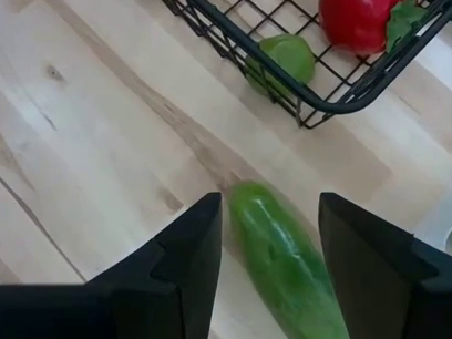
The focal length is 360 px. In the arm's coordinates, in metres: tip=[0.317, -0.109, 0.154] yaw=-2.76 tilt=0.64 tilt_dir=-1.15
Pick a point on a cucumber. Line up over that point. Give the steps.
Cucumber: pixel (285, 265)
Going straight down, the gripper lands at: (267, 234)
Error right in the image ≈ 0.011 m
Error up in the image ≈ -0.019 m
Image right, in the arm's axes = (cos(yaw), sin(yaw)) = (cos(-2.76), sin(-2.76)) = (-0.928, -0.372)
Image up, in the arm's axes = (-sin(yaw), cos(yaw)) = (0.372, -0.928)
Move = error right · image right + error up · image up = 0.011 · (-0.928, -0.372) + (-0.019) · (0.372, -0.928) = (-0.017, 0.014) m
Target = tip + move = (0.317, -0.109) + (-0.017, 0.014) = (0.300, -0.095) m
Length of the move = √((-0.017)² + 0.014²) = 0.022 m
Lined up already (within 0.02 m)? 0.022 ≥ 0.02, so no
